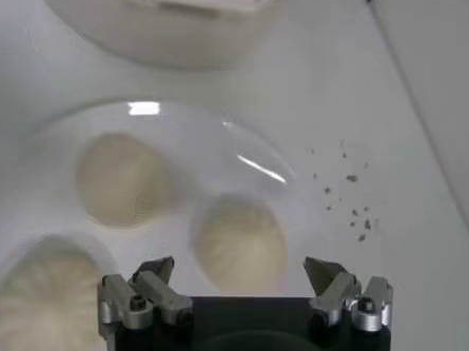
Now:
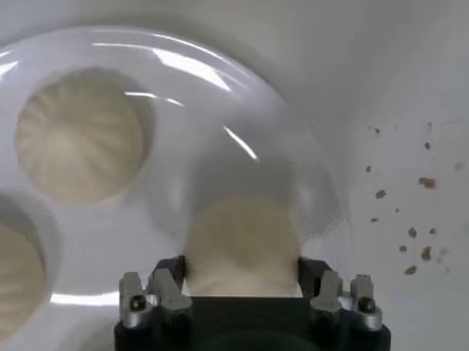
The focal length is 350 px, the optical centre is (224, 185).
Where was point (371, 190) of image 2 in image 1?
[321, 188]
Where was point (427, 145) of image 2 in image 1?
[344, 155]
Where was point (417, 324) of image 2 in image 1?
[378, 274]
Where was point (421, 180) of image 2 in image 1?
[348, 177]
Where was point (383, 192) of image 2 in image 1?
[328, 189]
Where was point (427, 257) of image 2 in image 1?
[368, 227]
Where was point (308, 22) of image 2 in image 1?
[251, 90]
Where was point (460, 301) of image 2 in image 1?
[397, 252]
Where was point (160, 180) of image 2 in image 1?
[182, 204]
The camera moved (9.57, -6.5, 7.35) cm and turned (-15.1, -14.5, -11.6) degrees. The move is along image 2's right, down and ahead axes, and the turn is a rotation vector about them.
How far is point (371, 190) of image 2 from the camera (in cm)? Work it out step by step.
In image 1: (321, 188)
Lens distortion: small
Corrected for the turn = (321, 188) rotated by (15.1, 14.5, 11.6) degrees = (437, 121)
Shift in y = 121 - 190 = -69 px
Pixels from centre = 121 - 185 = -64 px
Depth = (focal length * move down - pixels from centre * move ahead) / shift = (350 * (-6.5) - (-64) * 7.35) / (-69) = (-2275 - (-470.4)) / (-69) = -1804.6 / (-69) = 26.2 cm
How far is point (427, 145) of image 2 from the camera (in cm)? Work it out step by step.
In image 1: (344, 155)
Lens distortion: small
Corrected for the turn = (344, 155) rotated by (15.1, 14.5, 11.6) degrees = (480, 87)
Shift in y = 87 - 145 = -58 px
Pixels from centre = 87 - 185 = -98 px
Depth = (focal length * move down - pixels from centre * move ahead) / shift = (350 * (-6.5) - (-98) * 7.35) / (-58) = (-2275 - (-720.3)) / (-58) = -1554.7 / (-58) = 26.8 cm
